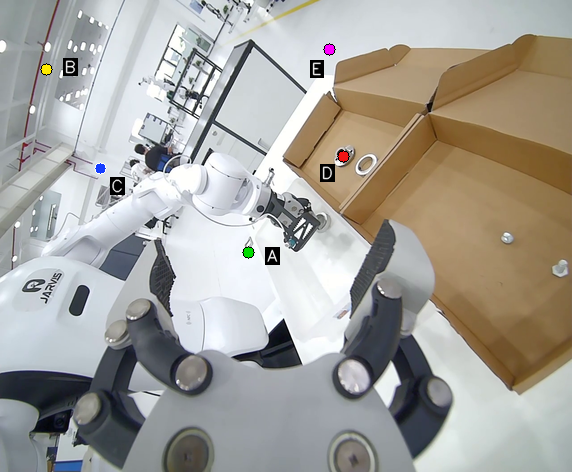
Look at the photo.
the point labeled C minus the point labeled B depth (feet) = 4
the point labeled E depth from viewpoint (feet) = 7
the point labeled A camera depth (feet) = 7
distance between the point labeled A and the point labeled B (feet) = 19
